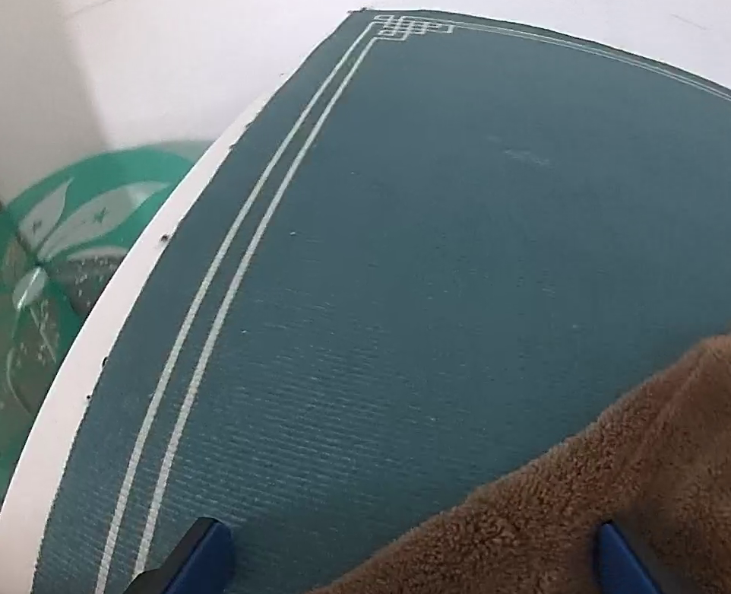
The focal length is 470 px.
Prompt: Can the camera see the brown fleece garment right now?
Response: Yes

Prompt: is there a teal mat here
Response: Yes

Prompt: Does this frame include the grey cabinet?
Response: No

